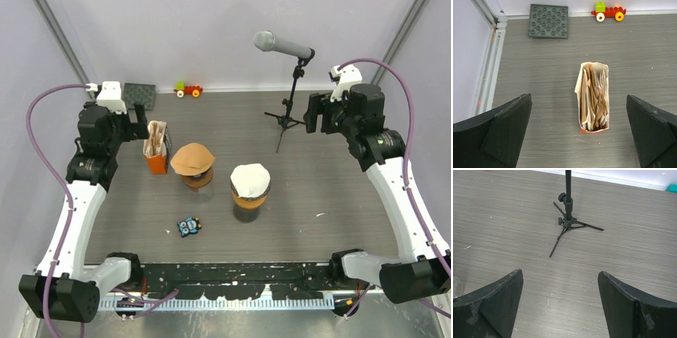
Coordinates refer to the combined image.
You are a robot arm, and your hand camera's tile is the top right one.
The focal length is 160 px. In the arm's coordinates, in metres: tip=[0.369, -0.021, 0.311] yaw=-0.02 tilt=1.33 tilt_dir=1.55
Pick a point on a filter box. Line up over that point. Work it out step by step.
Filter box: at (593, 100)
Spot straight below the gripper: (580, 128)
Gap right in the picture ≈ 0.023 m
Gap up in the picture ≈ 0.046 m
Picture right, in the arm's axes = (cos(yaw), sin(yaw)) = (cos(-0.02), sin(-0.02)) = (1.000, -0.020)
Picture up, in the arm's axes = (-sin(yaw), cos(yaw)) = (0.020, 1.000)
Move = gap right × picture right + gap up × picture up = 0.023 × (1.000, -0.020) + 0.046 × (0.020, 1.000) = (0.024, 0.046) m
Goal = tip + move = (0.369, -0.021) + (0.024, 0.046) = (0.393, 0.025) m
Length of the move = √(0.024² + 0.046²) = 0.052 m
Lined up before the move (within 0.02 m)? 0.052 ≥ 0.02, so no
